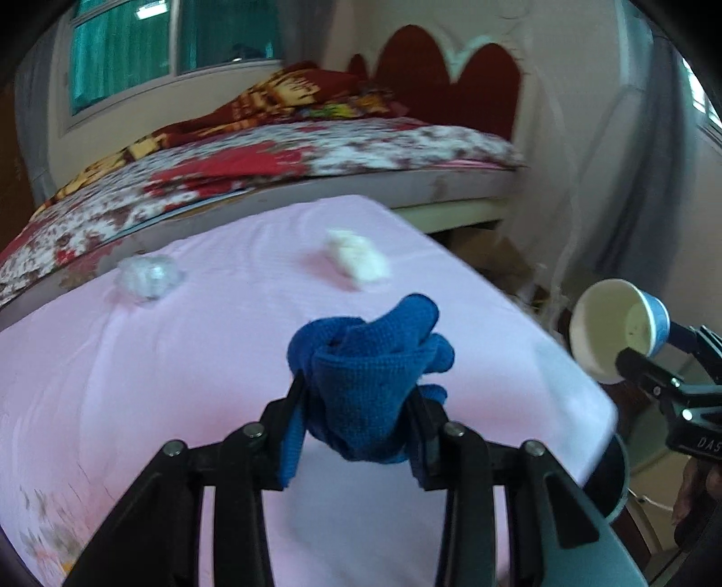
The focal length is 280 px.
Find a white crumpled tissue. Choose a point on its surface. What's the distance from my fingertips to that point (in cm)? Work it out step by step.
Where the fingertips would meet: at (353, 379), depth ≈ 13.1 cm
White crumpled tissue: at (359, 259), depth ≈ 29.1 cm
Ahead = object depth − fingertip depth = 29.1 − 13.1 = 16.0 cm
Right of the fingertips ≈ 0.7 cm
Down from the fingertips ≈ -8.6 cm
Total distance = √(ahead² + right² + down²) = √(16.0² + 0.7² + (-8.6)²) = 18.2 cm
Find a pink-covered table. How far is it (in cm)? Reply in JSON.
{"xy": [181, 361], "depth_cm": 22.2}
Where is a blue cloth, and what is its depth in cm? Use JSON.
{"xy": [375, 375], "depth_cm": 8.2}
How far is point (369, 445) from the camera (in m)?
0.092
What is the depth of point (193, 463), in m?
0.062
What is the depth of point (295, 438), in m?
0.080
